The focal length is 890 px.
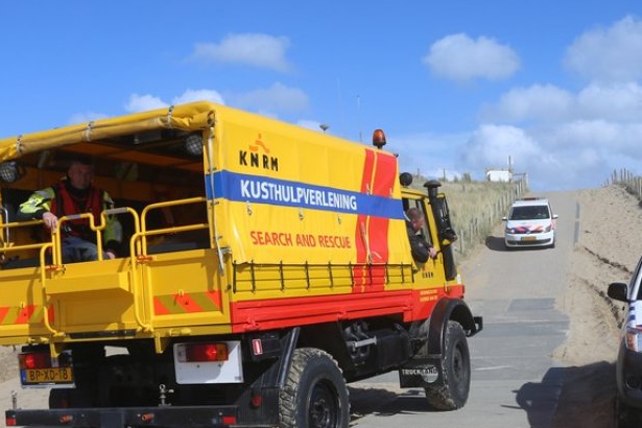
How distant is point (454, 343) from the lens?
1018 cm

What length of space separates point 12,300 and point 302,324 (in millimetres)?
2352

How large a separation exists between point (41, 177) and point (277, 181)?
7.86 feet

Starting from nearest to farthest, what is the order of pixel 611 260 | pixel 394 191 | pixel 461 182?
pixel 394 191 → pixel 611 260 → pixel 461 182

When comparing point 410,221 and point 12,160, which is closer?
point 12,160

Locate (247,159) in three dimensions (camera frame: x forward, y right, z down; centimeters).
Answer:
(687, -55, -41)

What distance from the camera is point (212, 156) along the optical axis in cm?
657

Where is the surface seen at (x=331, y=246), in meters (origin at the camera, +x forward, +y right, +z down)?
(7.89, 0.10, 0.29)

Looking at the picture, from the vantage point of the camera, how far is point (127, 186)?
9.36 m

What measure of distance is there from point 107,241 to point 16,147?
1.03 meters

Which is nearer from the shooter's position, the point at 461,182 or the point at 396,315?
the point at 396,315

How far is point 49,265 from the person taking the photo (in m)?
7.18

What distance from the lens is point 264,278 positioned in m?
6.73

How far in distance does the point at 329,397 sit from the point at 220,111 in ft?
8.39

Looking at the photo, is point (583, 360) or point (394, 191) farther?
point (583, 360)

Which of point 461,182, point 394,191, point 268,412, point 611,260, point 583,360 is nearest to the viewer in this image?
point 268,412

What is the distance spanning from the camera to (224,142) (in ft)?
21.7

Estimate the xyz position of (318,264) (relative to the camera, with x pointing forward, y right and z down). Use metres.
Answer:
(7.56, -0.01, 0.43)

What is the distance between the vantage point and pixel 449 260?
36.0 ft

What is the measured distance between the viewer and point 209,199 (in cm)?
652

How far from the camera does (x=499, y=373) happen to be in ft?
42.2

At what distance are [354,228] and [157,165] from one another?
2331 mm

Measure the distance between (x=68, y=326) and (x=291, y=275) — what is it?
69.4 inches
